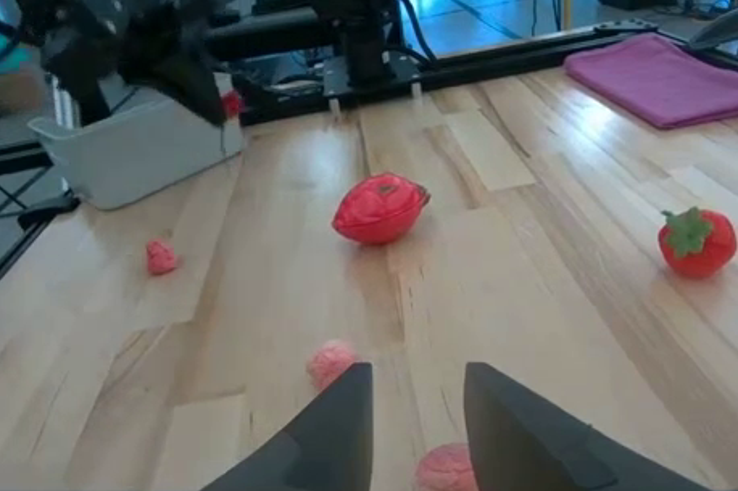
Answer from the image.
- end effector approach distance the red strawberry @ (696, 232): 0.185 meters.
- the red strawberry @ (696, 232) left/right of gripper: Right.
